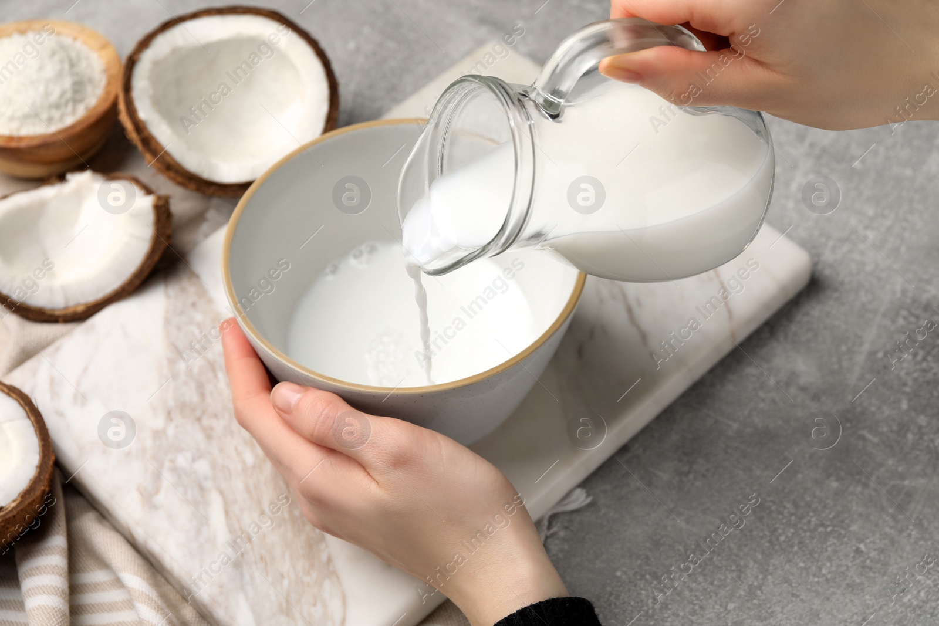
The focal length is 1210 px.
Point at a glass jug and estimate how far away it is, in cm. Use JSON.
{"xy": [587, 168], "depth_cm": 42.4}
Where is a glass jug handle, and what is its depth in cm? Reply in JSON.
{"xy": [599, 50], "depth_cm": 41.9}
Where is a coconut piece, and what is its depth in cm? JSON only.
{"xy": [225, 97], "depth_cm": 64.9}
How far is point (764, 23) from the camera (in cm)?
42.4
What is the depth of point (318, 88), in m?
0.637
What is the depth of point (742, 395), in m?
0.577
